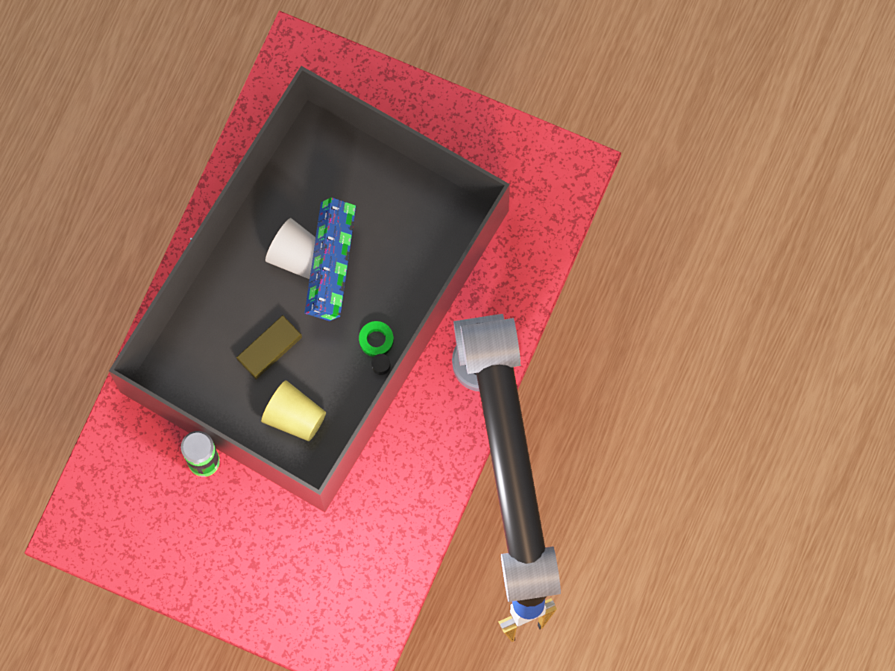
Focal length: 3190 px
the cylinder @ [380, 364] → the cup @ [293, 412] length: 0.6 feet.
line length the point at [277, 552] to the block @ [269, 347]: 1.1 feet.
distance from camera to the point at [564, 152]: 17.7 feet.
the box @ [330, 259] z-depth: 17.2 feet.
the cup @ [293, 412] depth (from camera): 17.2 feet.
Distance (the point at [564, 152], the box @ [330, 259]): 1.5 feet.
